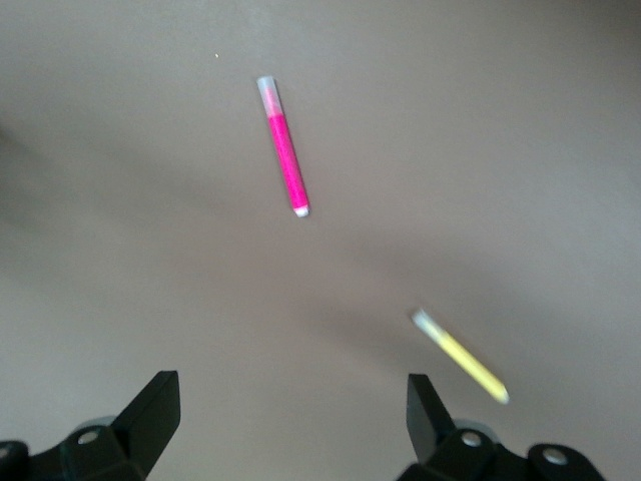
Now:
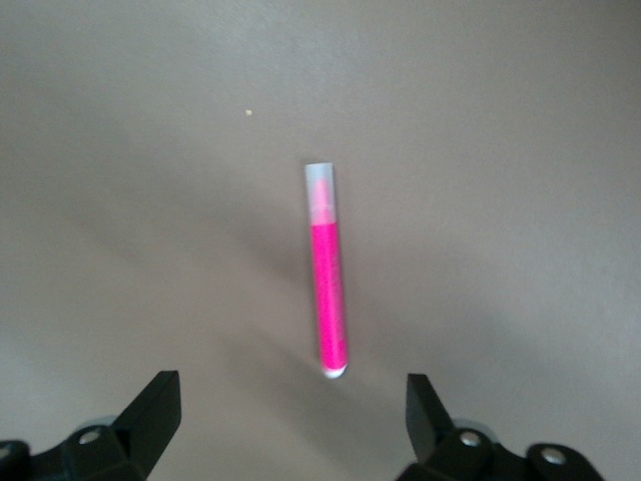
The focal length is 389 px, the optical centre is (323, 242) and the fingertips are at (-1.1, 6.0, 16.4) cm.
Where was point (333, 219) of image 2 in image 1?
[280, 113]
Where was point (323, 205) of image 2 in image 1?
[271, 104]
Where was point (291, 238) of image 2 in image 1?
[259, 131]
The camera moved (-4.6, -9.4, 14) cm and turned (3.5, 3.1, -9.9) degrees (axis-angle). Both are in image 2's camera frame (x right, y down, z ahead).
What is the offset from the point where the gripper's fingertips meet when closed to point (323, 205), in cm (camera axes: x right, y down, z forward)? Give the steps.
Same point in image 1: (271, 104)
Lens distortion: small
With the camera's turn undone = (271, 104) rotated by (-3.5, -3.1, 9.9) degrees = (273, 121)
Shift in y = 121 − 205 = -84 px
Pixels from centre = 121 − 242 = -121 px
Depth = (focal length × move down − pixels from centre × move ahead) ÷ shift = (389 × (-9.4) − (-121) × 14) ÷ (-84) = (-3656.6 − (-1694)) ÷ (-84) = -1962.6 ÷ (-84) = 23.4 cm
Right of the camera = (x − centre x) × depth ÷ focal length = (323 − 323) × 23.4 ÷ 389 = 0.0 cm
Down from the camera = (y − centre y) × depth ÷ focal length = (205 − 242) × 23.4 ÷ 389 = -2.2 cm
From the fingertips = (right, down, depth) − fingertips = (0.0, -2.2, 23.4) − (-1.1, 6.0, 16.4) = (1.1, -8.2, 7.0) cm
Between the fingers? no
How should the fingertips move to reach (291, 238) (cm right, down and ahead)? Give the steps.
Same point in image 1: (259, 131)
Lens distortion: small
With the camera's turn undone = (259, 131) rotated by (-3.5, -3.1, 9.9) degrees = (256, 144)
Shift in y = 144 − 238 = -94 px
Pixels from centre = 144 − 242 = -98 px
Depth = (focal length × move down − pixels from centre × move ahead) ÷ shift = (389 × (-9.4) − (-98) × 14) ÷ (-94) = (-3656.6 − (-1372)) ÷ (-94) = -2284.6 ÷ (-94) = 24.3 cm
Right of the camera = (x − centre x) × depth ÷ focal length = (291 − 323) × 24.3 ÷ 389 = -2.0 cm
Down from the camera = (y − centre y) × depth ÷ focal length = (238 − 242) × 24.3 ÷ 389 = -0.2 cm
From the fingertips = (right, down, depth) − fingertips = (-2.0, -0.2, 24.3) − (-1.1, 6.0, 16.4) = (-0.9, -6.2, 7.9) cm
Between the fingers? no
